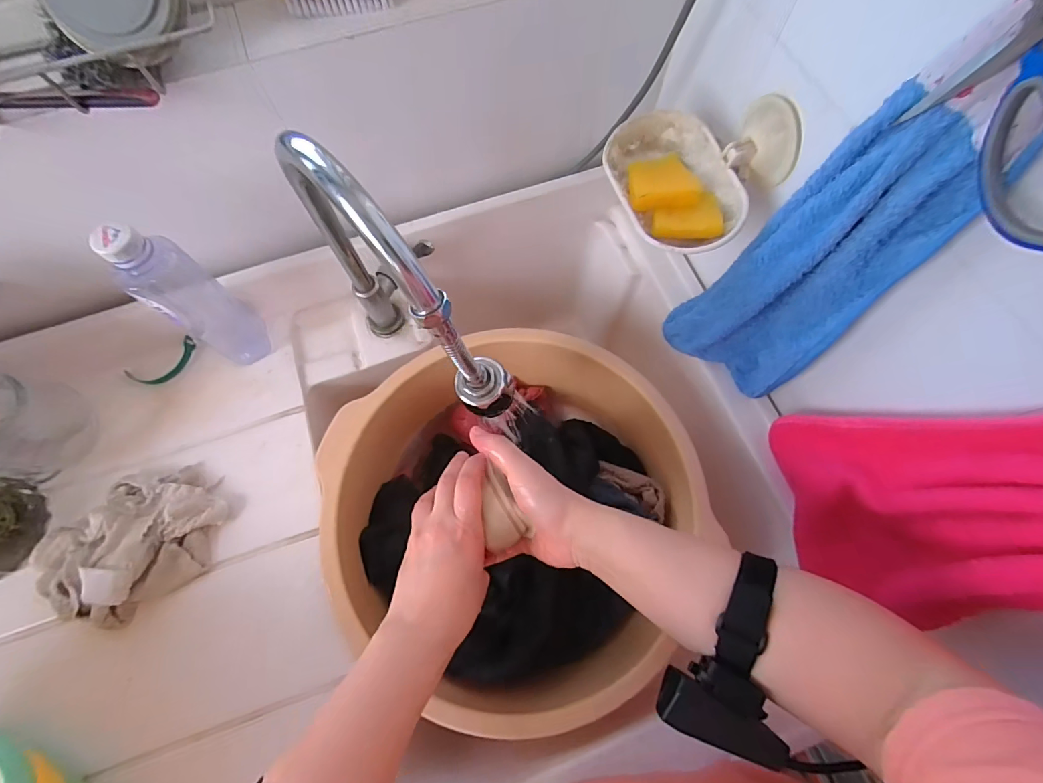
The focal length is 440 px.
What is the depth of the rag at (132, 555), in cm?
42.0
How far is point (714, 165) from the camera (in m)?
0.332
